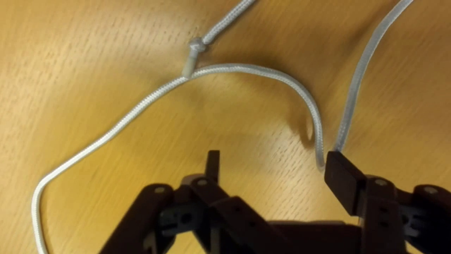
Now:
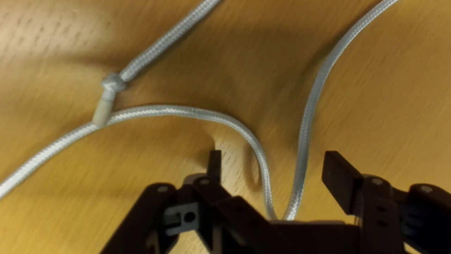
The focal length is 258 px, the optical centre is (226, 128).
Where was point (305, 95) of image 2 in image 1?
[360, 56]
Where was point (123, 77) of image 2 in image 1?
[204, 40]
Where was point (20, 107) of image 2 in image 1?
[137, 63]
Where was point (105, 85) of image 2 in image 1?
[191, 46]
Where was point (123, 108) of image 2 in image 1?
[203, 66]
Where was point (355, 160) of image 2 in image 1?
[415, 123]
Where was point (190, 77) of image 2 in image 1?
[254, 41]
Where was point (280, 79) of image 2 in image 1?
[336, 41]
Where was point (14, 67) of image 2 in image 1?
[135, 35]
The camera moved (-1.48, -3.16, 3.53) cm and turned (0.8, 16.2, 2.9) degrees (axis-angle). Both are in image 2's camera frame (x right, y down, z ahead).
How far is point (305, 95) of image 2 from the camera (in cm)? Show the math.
Same point in image 1: (360, 56)
Lens distortion: small
Corrected for the turn = (360, 56) rotated by (-0.8, -16.2, -2.9) degrees = (274, 62)
Parallax in y = 62 - 95 = -33 px
Pixels from centre = 62 - 128 = -66 px
Depth = (focal length * move down - pixels from centre * move ahead) / parallax = (258 * (-3.16) - (-66) * 3.53) / (-33) = (-815.28 - (-232.98)) / (-33) = -582.3 / (-33) = 17.6 cm
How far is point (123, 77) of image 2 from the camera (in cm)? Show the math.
Same point in image 1: (204, 40)
Lens distortion: small
Corrected for the turn = (204, 40) rotated by (-0.8, -16.2, -2.9) degrees = (122, 41)
Parallax in y = 41 - 77 = -36 px
Pixels from centre = 41 - 128 = -87 px
Depth = (focal length * move down - pixels from centre * move ahead) / parallax = (258 * (-3.16) - (-87) * 3.53) / (-36) = (-815.28 - (-307.11)) / (-36) = -508.17 / (-36) = 14.1 cm
